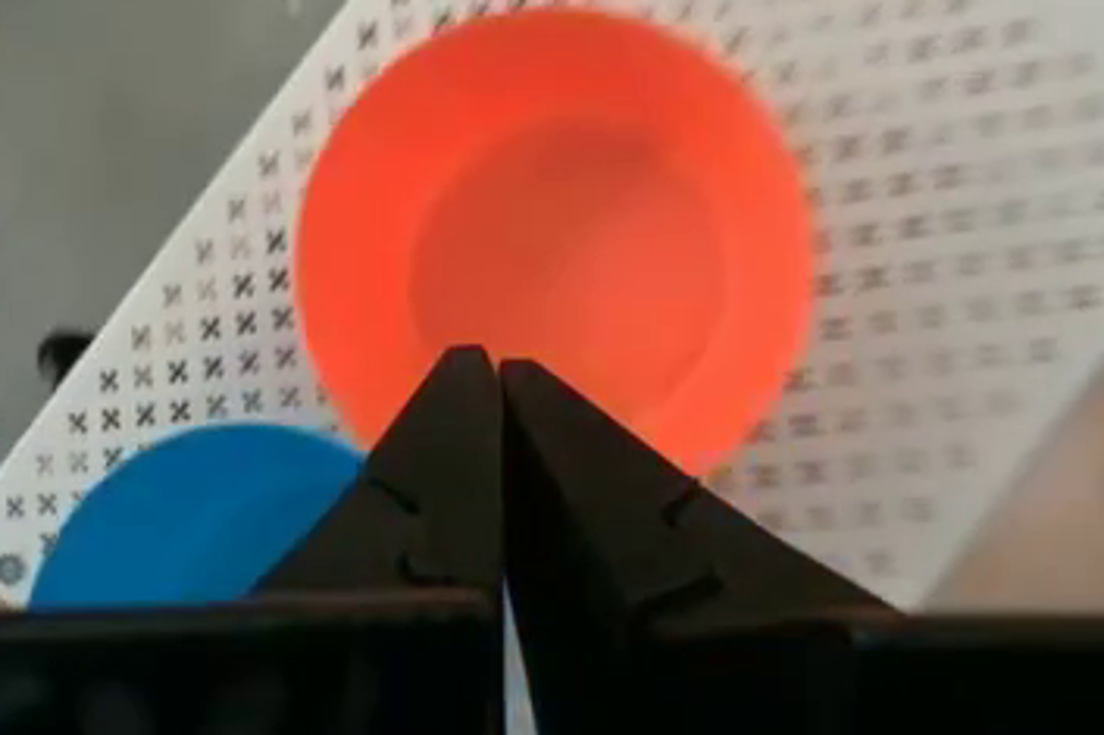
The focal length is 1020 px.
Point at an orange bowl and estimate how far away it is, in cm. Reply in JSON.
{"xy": [555, 214], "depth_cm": 26.7}
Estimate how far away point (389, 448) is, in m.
0.080
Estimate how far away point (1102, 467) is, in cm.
35.1
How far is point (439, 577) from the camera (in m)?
0.061
